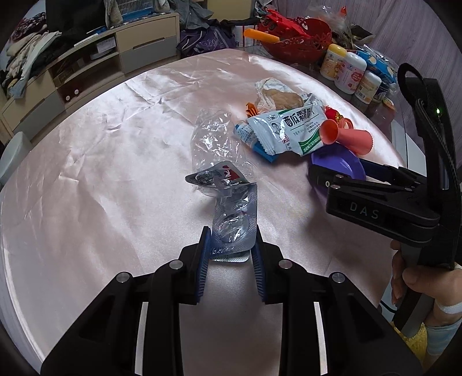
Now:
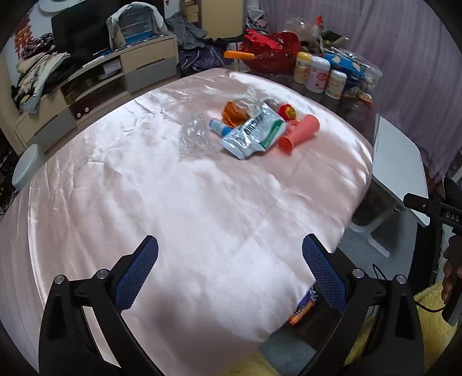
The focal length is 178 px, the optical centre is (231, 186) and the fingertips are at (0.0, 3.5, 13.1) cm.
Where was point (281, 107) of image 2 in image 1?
[327, 109]
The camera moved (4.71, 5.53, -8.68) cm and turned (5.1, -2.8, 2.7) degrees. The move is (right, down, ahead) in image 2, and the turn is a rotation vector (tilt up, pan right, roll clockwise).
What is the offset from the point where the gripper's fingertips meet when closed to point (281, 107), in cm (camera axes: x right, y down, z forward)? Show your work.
Same point in image 1: (327, 109)
Lens distortion: too large to triangulate
Estimated depth ≈ 29.6 cm
Right of the camera ≈ 9.1 cm
Down from the camera ≈ -14.5 cm
Offset = (right, down, depth) − fingertips = (9.1, -14.5, 29.6) − (0.0, 3.5, 13.1) = (9.1, -18.0, 16.5) cm
Is that point where the fingertips would close? no
